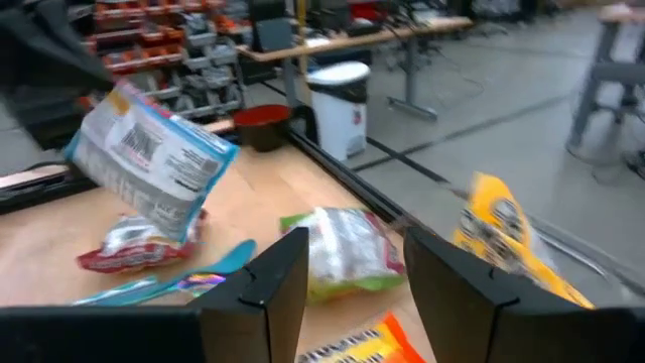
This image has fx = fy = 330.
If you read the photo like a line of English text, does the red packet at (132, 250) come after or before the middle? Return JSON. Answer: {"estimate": "before"}
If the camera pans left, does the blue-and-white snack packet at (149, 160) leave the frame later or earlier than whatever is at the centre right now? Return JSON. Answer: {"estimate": "later"}
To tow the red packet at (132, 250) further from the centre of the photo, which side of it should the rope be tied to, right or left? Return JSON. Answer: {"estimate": "left"}
